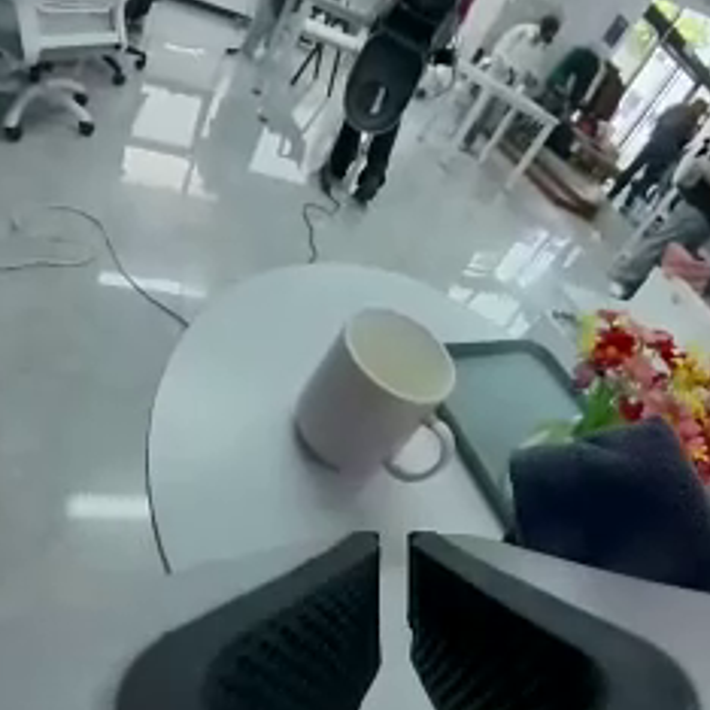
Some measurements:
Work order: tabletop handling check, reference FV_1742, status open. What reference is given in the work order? FV_1742
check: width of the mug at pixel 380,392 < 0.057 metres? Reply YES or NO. NO
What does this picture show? It shows a gripper's view of a tabletop with several objects on it, in a busy, bright indoor room.
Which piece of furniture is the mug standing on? The round white table
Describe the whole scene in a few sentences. A gripper with two dark fingers points toward a round white table holding a plain light-coloured mug, a grey-green tray and a dark folded cloth, with colourful flowers to the right. Behind the table is a bright room with a shiny pale floor, loose cables and a white chair on wheels. Several people are in the background near white tables and large windows.
